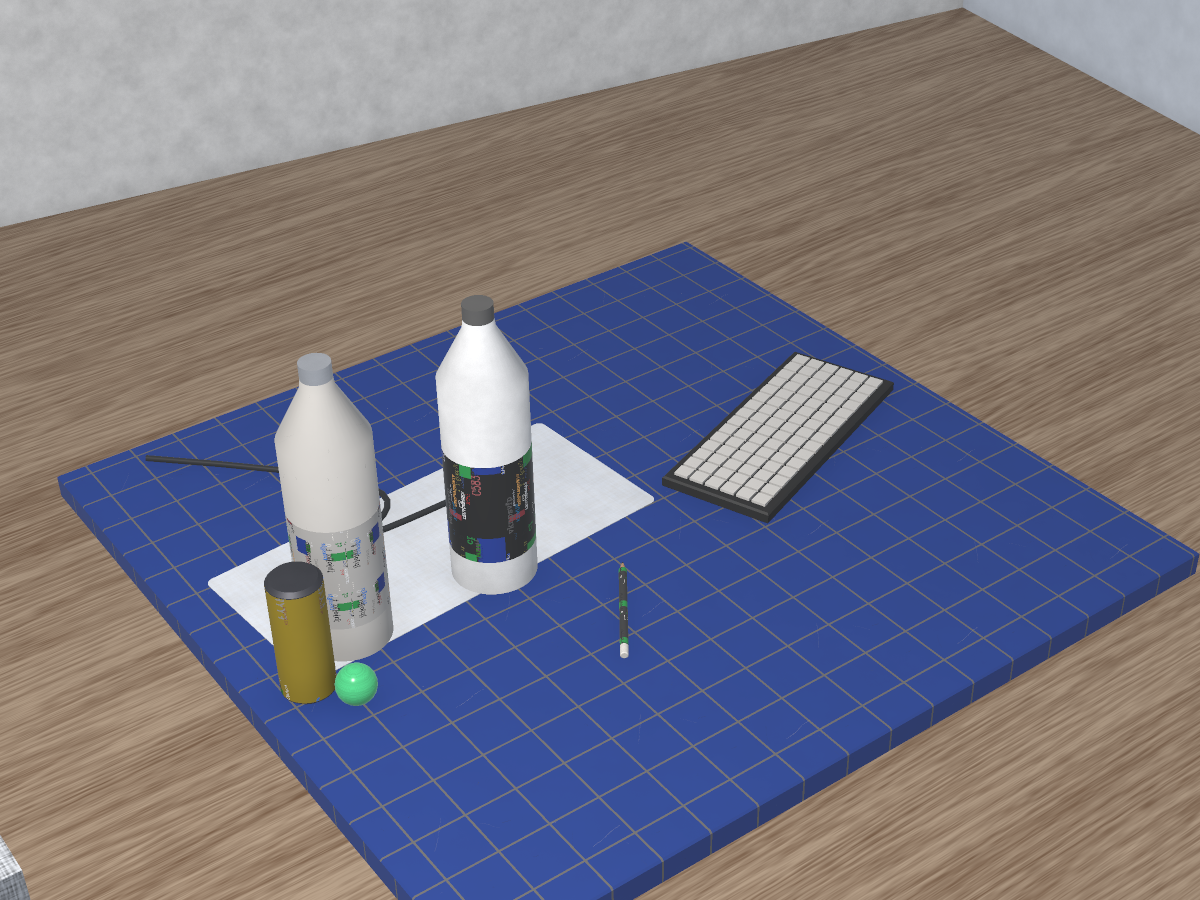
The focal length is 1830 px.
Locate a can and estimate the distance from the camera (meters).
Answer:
(301, 632), 1.654 meters

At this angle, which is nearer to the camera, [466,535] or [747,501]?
[466,535]

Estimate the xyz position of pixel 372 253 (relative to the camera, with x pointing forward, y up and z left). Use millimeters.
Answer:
(3852, 413, 478)

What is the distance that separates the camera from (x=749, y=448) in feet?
6.59

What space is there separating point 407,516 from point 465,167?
235.8cm

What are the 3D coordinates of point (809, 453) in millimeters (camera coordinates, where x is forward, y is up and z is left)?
(1998, -4, -228)

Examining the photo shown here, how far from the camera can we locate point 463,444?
1.74m

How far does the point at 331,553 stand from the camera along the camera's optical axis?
1.68 metres

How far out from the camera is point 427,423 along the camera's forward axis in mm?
2091

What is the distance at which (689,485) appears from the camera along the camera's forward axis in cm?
196.0

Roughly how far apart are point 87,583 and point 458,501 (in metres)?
1.38

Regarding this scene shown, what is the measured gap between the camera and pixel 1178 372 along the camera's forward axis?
3.42m

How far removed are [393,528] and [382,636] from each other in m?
0.19

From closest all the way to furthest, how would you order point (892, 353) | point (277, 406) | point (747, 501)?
point (747, 501), point (277, 406), point (892, 353)

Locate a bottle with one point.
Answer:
(336, 507)

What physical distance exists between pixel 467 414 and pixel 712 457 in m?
0.38

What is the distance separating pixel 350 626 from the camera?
173.3 cm

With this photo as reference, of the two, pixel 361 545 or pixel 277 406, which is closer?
pixel 361 545

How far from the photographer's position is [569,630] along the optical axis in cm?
178.9
